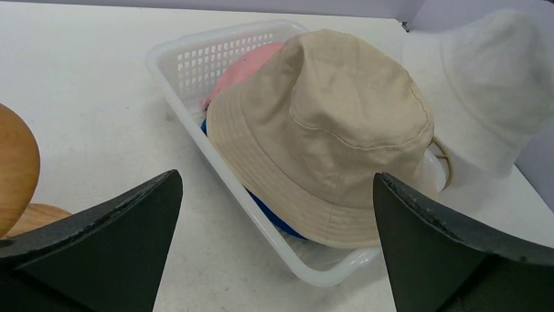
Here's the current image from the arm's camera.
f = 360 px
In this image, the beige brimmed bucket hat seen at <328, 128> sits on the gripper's right.
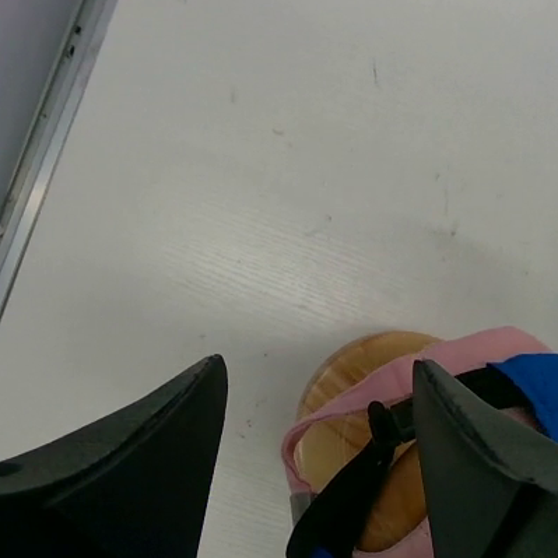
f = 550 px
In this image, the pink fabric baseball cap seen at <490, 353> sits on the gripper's right.
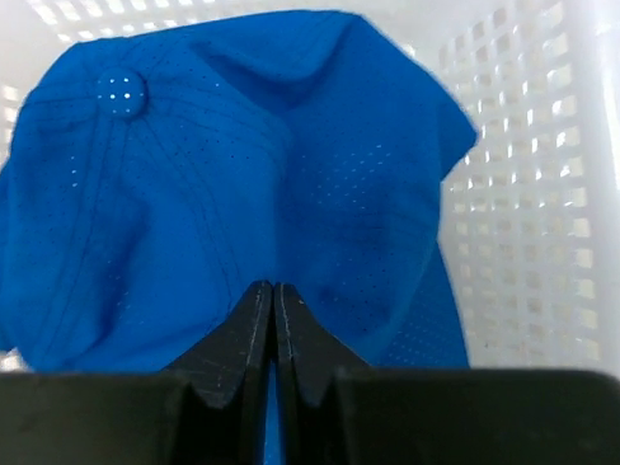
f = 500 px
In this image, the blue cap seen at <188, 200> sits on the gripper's left.
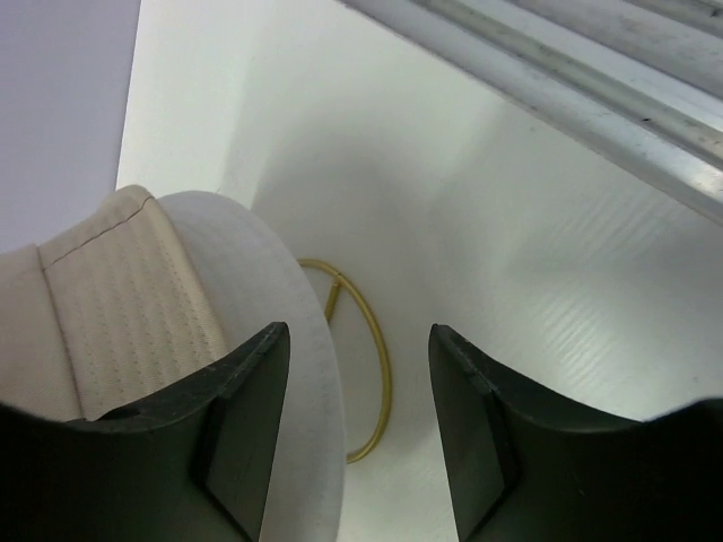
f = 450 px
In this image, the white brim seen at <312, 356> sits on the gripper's left.
